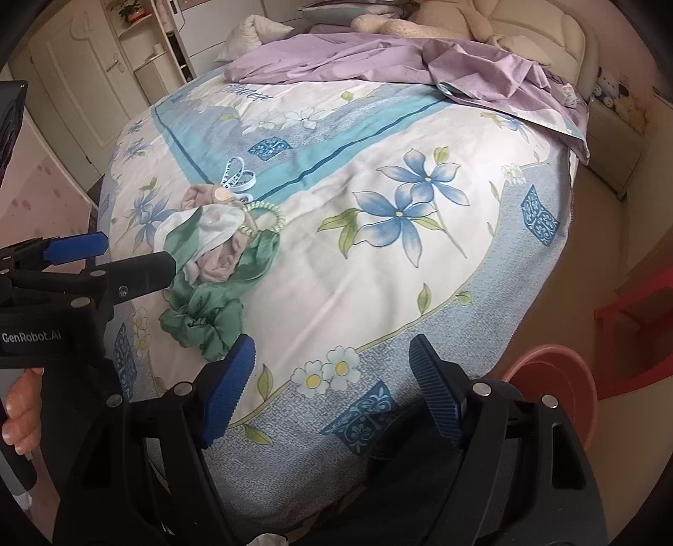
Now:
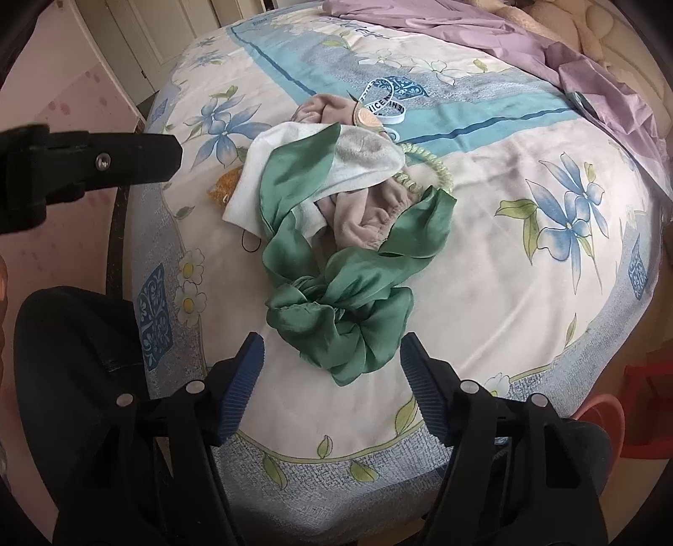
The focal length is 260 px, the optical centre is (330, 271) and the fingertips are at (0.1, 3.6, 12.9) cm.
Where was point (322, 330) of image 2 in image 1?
[183, 327]
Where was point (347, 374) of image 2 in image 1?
[209, 354]
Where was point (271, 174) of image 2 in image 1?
[168, 250]
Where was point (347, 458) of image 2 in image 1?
[240, 423]
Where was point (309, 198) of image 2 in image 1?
[190, 259]
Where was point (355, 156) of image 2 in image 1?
[209, 226]
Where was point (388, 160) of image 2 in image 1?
[227, 223]
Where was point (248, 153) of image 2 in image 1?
[154, 240]
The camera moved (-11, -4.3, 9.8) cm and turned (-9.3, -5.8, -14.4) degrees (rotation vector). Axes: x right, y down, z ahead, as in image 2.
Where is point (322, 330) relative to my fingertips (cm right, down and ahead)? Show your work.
Same point in image 1: (183, 327)
Lens distortion: too large to triangulate
Depth by eye ~ 11.7 cm
Right of the camera = (x - centre x) * depth / focal length = (322 - 330) * 11.7 / 260 = -0.4 cm
Down from the camera = (y - centre y) * depth / focal length = (330 - 271) * 11.7 / 260 = 2.7 cm
From the fingertips = (right, down, depth) - fingertips = (-0.4, 2.7, 11.7) - (0.1, 3.6, 12.9) = (-0.5, -0.9, -1.2) cm
Would the fingertips close on that exact spot? maybe
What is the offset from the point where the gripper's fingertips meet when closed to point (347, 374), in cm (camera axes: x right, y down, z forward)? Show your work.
Same point in image 1: (209, 354)
Lens distortion: too large to triangulate
Depth by eye ~ 13.4 cm
Right of the camera ~ 0.9 cm
Down from the camera ~ 5.6 cm
From the fingertips = (right, down, depth) - fingertips = (0.9, 5.6, 13.4) - (0.1, 3.6, 12.9) = (0.8, 2.0, 0.5) cm
Would the fingertips close on that exact spot? no
